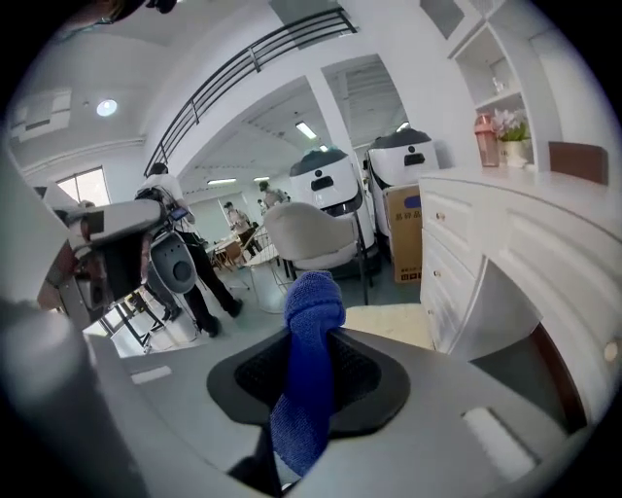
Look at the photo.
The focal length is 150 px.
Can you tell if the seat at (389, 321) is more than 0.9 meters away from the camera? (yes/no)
No.
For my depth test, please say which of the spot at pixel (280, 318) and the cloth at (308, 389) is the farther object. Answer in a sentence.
The spot at pixel (280, 318) lies farther out.
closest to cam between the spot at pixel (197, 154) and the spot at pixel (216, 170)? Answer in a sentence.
The spot at pixel (197, 154) is nearer the lens.
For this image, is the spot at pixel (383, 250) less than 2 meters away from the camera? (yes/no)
Yes.
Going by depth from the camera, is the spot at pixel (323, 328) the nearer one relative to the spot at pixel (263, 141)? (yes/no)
Yes.
